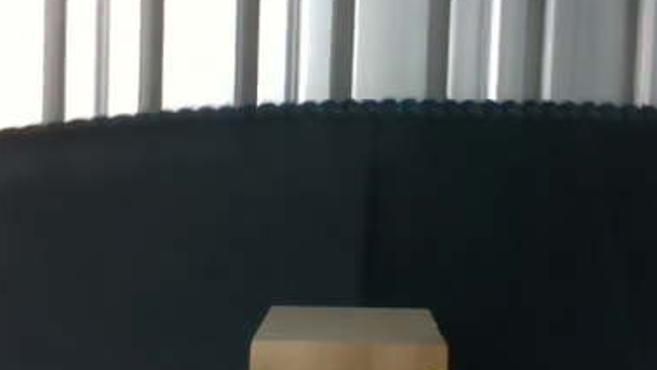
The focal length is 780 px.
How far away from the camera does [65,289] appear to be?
0.329m

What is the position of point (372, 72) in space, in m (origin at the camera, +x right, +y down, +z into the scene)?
(0.018, -0.046, 0.320)

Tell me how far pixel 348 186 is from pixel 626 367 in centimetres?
13.6

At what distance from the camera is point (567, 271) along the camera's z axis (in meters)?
0.318

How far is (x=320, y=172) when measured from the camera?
0.320 metres

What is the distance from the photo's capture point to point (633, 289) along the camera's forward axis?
12.47 inches

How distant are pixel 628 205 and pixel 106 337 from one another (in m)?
0.220

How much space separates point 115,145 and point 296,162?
7.4 centimetres

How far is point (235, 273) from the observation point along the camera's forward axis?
1.067ft

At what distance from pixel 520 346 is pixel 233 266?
12.2cm

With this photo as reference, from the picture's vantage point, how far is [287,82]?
32.2 cm

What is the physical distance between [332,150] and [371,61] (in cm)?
4.0

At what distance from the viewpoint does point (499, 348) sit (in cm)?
32.2

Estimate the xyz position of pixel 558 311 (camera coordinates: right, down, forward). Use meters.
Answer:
(0.094, 0.052, 0.319)

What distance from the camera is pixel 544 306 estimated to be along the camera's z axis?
1.048 ft

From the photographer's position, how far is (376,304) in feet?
1.060

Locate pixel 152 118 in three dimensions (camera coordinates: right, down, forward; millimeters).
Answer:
(-71, -27, 321)

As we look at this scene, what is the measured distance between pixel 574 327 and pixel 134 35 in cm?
21.6
